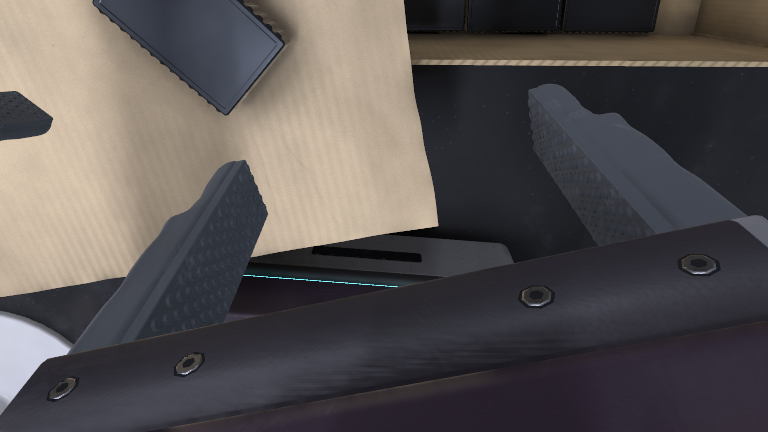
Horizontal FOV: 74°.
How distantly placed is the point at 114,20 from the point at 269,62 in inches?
4.00

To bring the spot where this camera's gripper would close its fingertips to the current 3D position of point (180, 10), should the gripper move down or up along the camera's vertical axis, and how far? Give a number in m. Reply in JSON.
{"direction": "up", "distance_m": 0.109}

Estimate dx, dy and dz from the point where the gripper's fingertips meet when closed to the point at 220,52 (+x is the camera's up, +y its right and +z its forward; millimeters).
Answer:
(86, -110, 151)

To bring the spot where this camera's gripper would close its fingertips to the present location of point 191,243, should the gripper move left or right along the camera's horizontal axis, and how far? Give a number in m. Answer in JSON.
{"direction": "left", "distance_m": 0.053}

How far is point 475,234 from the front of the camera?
2.428 feet

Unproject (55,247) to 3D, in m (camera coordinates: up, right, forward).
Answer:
(-0.027, -0.281, 0.434)

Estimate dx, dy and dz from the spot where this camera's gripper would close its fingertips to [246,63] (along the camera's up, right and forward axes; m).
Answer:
(0.079, -0.093, 0.153)

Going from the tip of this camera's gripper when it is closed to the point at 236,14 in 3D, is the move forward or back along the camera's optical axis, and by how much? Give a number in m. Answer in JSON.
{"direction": "forward", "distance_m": 0.141}

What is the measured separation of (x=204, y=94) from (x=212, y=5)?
58 mm

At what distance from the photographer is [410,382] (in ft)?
0.201

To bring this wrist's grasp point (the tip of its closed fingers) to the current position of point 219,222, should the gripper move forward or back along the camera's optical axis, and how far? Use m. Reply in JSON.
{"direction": "back", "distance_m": 0.033}

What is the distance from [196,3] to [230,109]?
0.226ft

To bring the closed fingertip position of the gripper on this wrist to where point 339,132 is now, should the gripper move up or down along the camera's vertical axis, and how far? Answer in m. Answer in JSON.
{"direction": "up", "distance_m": 0.042}

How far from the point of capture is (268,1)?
1.152 feet

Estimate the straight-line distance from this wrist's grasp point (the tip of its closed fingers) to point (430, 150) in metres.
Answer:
0.513

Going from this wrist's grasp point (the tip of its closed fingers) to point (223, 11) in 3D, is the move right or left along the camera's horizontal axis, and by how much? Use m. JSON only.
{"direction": "left", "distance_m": 0.105}

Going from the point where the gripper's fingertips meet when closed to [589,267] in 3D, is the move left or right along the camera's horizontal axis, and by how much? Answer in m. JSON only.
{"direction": "right", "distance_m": 0.026}

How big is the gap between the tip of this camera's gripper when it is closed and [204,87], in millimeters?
213

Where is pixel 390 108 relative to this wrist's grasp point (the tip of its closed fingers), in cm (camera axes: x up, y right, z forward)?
(5.8, 0.3, 19.3)

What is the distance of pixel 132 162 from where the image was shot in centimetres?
40.1
